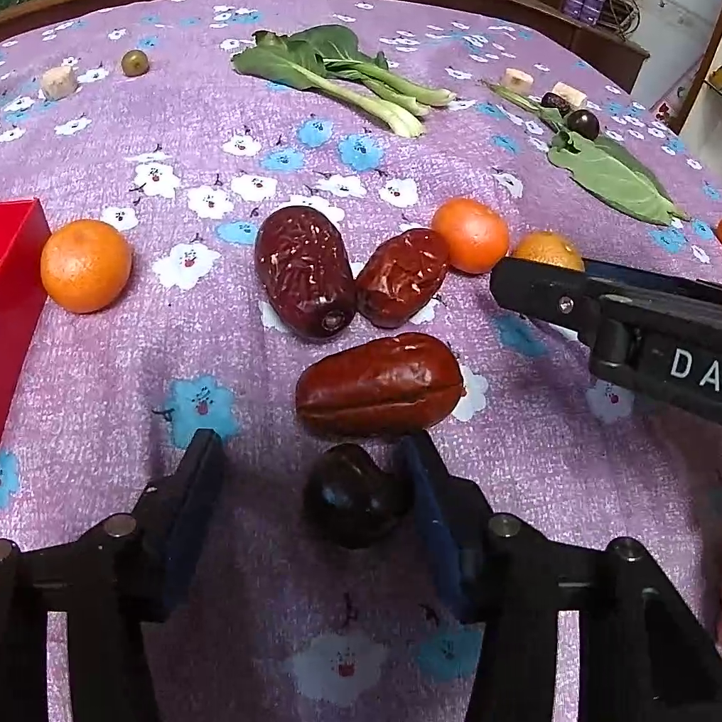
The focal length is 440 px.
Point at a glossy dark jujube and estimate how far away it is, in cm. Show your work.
Location: (304, 272)
Edge pixels: (264, 287), (348, 259)
Size in pixels = √((348 − 264)² + (287 − 259)²) = 89 px
Physical size ≈ 3.0 cm
Distance from the camera = focal length × physical size / size in pixels = 440 × 3.0 / 89 = 14.8 cm
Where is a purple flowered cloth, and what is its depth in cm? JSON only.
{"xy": [304, 654], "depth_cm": 9.1}
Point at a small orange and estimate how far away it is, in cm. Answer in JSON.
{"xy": [87, 259], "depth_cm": 13.7}
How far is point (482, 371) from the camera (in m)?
0.148
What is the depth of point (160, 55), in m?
0.323
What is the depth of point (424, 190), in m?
0.200
